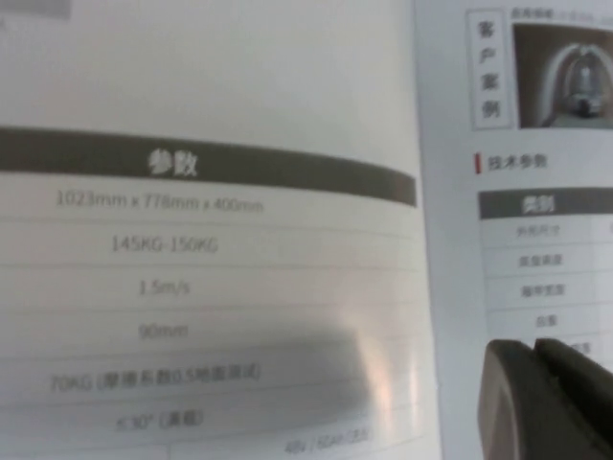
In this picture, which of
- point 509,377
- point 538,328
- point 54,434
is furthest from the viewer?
point 538,328

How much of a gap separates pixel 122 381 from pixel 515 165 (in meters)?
0.14

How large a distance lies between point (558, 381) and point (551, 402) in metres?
0.01

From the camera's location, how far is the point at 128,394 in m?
0.14

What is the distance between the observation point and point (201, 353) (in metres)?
0.15

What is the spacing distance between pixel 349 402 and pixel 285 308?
0.106 feet

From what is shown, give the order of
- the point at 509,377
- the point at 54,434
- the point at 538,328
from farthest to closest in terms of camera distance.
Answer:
the point at 538,328 → the point at 54,434 → the point at 509,377

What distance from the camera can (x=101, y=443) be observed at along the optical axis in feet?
0.44

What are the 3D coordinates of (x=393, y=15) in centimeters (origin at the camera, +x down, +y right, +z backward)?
(-7.5, 3.0, -19.6)

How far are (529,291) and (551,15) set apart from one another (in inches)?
3.98

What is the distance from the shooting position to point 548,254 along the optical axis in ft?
0.63

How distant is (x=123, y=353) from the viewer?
0.457 ft

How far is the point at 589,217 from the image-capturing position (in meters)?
0.20

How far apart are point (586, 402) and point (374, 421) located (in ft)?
0.27

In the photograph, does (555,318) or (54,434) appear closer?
(54,434)

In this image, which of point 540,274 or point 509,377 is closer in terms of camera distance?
point 509,377

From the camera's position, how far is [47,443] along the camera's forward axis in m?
0.13

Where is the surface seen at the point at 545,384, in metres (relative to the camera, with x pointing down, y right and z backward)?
(0.023, 0.038, -0.092)

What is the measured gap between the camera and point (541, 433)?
7.9 centimetres

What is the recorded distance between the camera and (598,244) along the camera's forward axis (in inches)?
7.68

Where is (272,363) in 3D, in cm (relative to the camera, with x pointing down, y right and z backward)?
(3.3, -0.8, -15.3)

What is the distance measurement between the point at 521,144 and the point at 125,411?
0.489 ft
